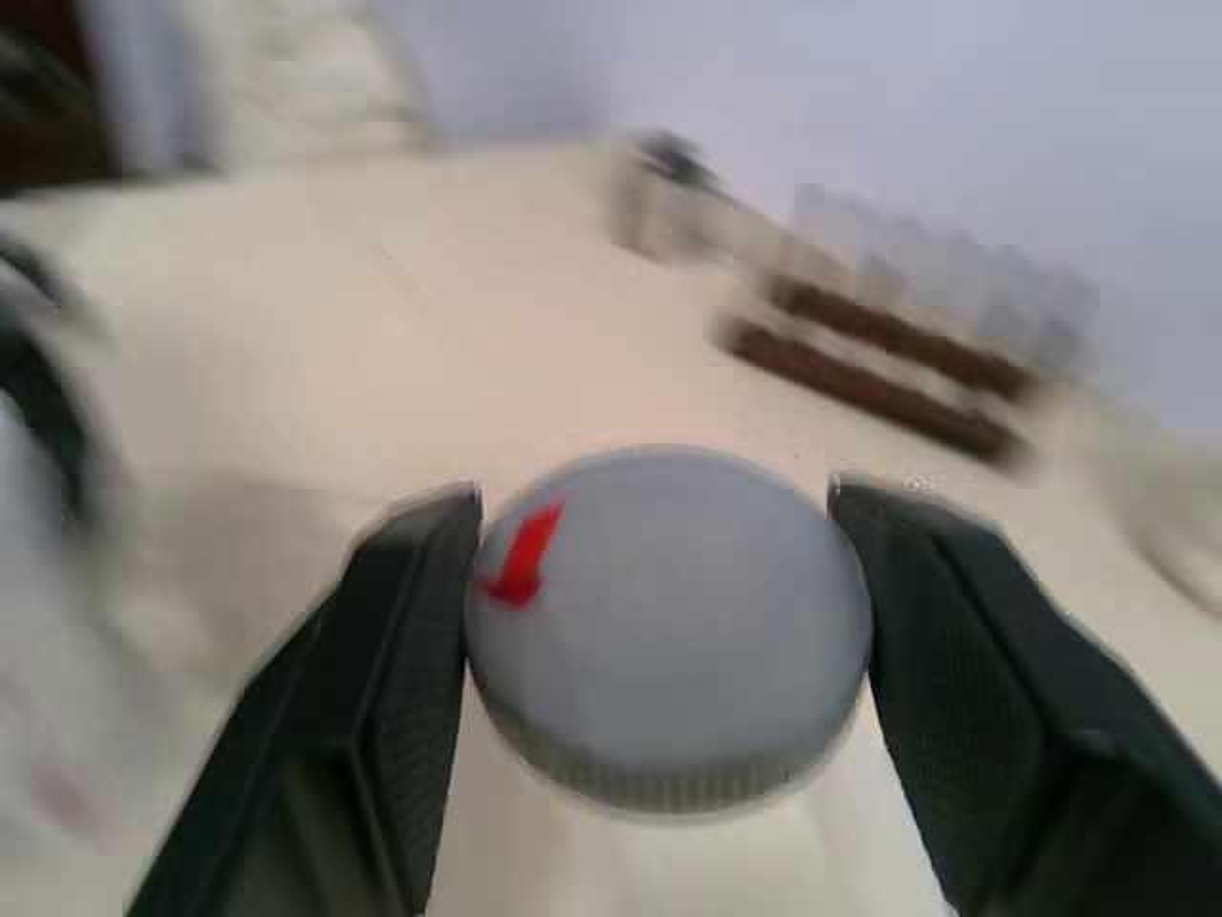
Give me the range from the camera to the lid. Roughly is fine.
Approximately 81 millimetres

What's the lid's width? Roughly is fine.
Approximately 46 millimetres

